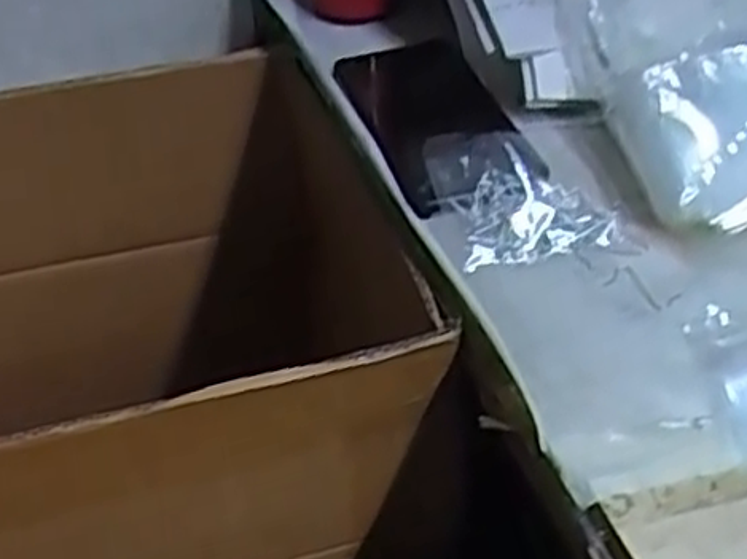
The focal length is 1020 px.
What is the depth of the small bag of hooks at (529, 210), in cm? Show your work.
Opposite edges: (423, 145), (636, 249)
Actual size ≈ 12.7 cm
Size in the image = sqrt((636 - 423)^2 + (249 - 145)^2) = 237 px
Depth = focal length * actual size / size in the image = 1020 * 12.7 / 237 = 54.7 cm
